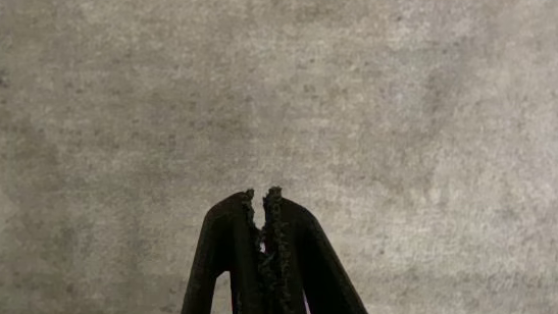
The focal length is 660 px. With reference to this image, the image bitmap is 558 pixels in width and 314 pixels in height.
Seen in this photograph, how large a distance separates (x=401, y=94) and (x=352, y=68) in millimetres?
37

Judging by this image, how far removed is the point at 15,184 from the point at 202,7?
0.555 feet

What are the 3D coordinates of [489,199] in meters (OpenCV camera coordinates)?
(0.142, 0.030, 0.479)

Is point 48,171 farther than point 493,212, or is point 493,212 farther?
point 493,212

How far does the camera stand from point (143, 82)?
0.432 metres

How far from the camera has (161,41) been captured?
42.8cm

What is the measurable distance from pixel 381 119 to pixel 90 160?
0.194 meters

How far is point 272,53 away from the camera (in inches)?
17.27

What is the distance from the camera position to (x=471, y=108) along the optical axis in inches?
18.24

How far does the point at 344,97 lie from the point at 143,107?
0.131 metres

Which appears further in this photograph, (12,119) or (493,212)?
(493,212)

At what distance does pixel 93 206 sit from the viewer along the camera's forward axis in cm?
44.5

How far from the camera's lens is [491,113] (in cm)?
46.6

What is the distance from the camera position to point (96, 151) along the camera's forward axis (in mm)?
437

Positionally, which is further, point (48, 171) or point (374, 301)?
point (374, 301)

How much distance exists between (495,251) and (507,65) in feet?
0.419

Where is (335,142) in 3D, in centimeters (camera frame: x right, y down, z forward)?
(3.6, -1.0, 45.6)

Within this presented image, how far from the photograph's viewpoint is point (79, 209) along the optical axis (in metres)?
0.444

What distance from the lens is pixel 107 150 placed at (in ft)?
1.437

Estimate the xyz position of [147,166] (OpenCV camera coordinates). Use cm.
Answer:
(-8.9, 0.6, 44.4)

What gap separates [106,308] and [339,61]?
232 millimetres
